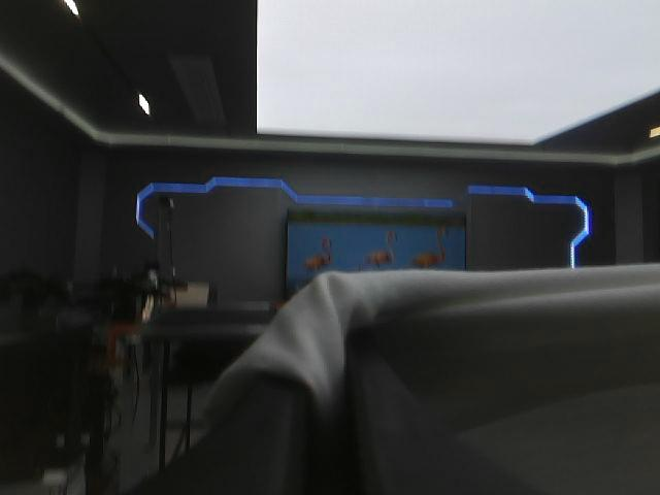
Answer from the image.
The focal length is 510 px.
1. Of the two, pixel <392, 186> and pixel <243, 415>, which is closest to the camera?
pixel <243, 415>
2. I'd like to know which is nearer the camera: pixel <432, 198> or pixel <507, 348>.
pixel <507, 348>
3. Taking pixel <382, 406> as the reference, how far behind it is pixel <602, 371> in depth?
52mm
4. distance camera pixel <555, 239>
5906mm
